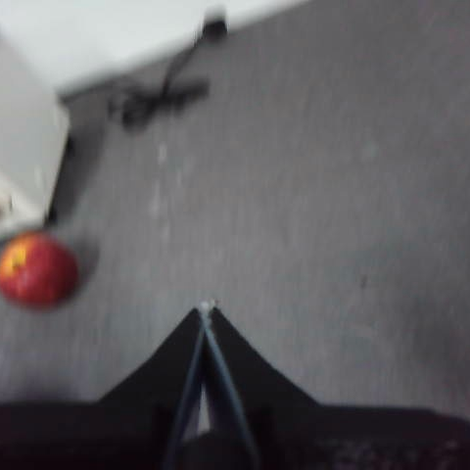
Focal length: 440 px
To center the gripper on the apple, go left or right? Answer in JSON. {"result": "left"}
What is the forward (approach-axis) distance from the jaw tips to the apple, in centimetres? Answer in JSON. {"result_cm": 26.5}
